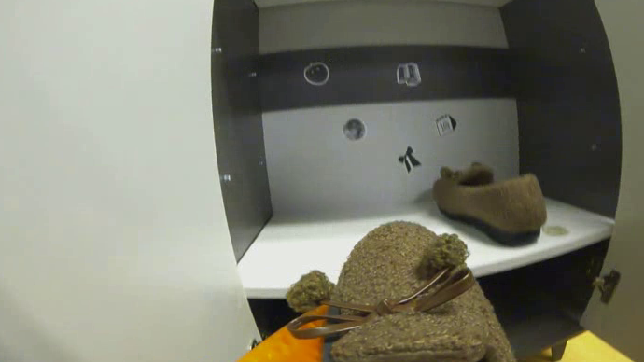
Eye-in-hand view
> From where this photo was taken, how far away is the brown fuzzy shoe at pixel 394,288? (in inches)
5.0 inches
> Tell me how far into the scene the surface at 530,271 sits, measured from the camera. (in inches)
18.2 inches
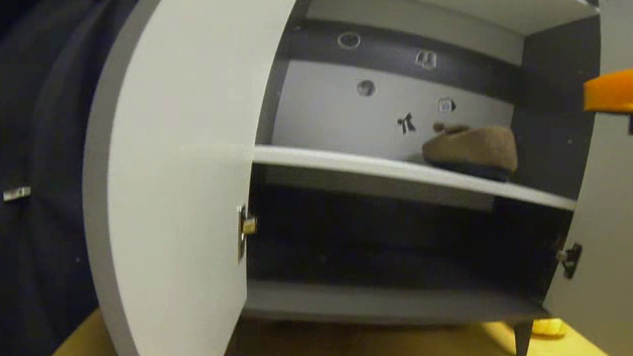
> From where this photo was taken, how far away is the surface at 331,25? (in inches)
24.1 inches
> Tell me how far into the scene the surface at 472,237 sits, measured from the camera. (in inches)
25.1 inches
